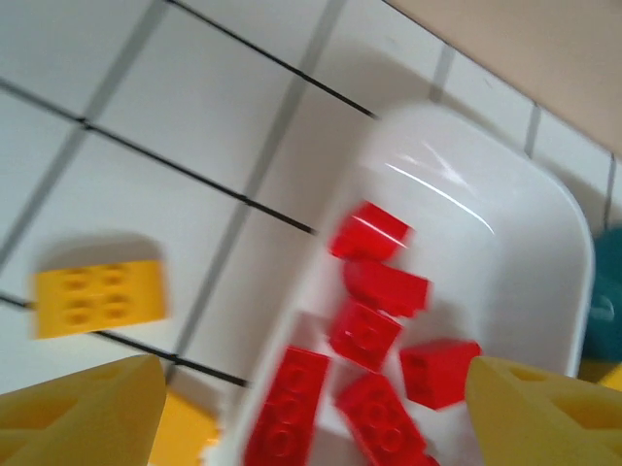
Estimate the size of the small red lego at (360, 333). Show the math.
Real size: about 3.4 cm
Endpoints: (336, 320), (388, 349)
Size in pixels = sqrt((388 - 336)^2 + (349 - 320)^2) = 60 px
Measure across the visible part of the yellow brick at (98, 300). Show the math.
Real size: about 3.1 cm
Endpoints: (95, 266), (102, 329)
Size in pixels = sqrt((102 - 95)^2 + (329 - 266)^2) = 63 px
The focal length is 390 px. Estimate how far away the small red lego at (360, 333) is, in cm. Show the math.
Distance from the camera = focal length * real size / size in pixels = 390 * 3.4 / 60 = 22.1 cm
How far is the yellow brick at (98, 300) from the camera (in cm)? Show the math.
Distance from the camera = focal length * real size / size in pixels = 390 * 3.1 / 63 = 19.2 cm
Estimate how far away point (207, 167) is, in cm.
23.3
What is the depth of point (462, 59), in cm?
31.8
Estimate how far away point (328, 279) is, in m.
0.244
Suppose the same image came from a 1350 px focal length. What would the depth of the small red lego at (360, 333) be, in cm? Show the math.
Distance from the camera = focal length * real size / size in pixels = 1350 * 3.4 / 60 = 76.5 cm
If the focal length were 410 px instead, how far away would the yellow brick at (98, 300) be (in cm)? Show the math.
Distance from the camera = focal length * real size / size in pixels = 410 * 3.1 / 63 = 20.2 cm
